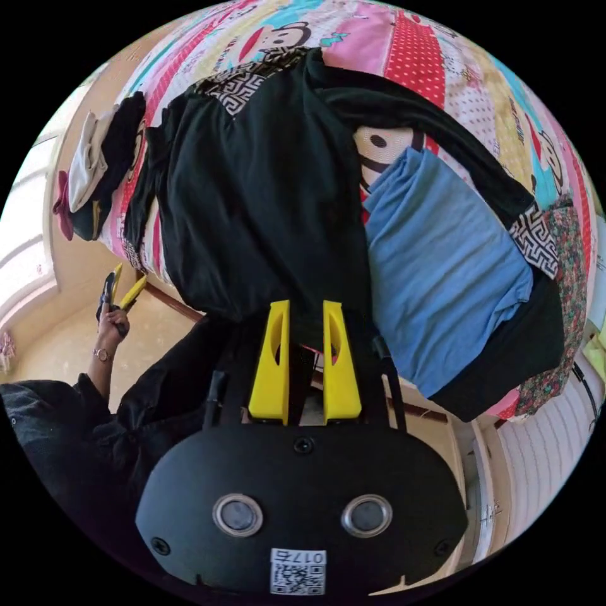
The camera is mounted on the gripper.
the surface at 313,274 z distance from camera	183 mm
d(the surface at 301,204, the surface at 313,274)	73 mm
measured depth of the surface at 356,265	170 mm
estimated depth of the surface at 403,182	127 mm
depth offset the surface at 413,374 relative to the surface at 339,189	42 mm
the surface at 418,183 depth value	115 mm
